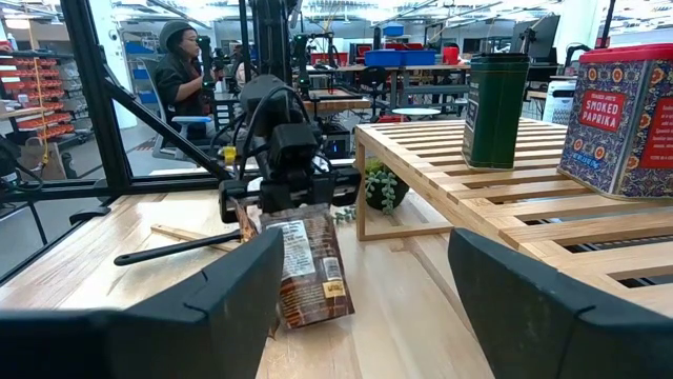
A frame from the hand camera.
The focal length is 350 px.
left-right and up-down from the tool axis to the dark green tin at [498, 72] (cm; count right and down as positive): 9.6, -5.0
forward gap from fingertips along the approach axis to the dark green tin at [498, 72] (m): 0.145
